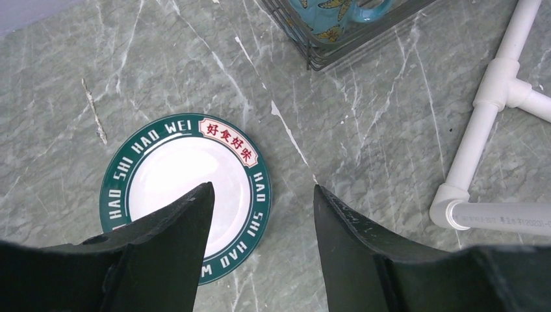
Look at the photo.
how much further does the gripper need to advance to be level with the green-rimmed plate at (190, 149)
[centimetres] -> 14.7 centimetres
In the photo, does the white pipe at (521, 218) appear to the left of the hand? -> no
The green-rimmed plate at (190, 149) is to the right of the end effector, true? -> no
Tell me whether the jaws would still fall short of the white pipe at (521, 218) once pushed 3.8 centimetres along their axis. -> no
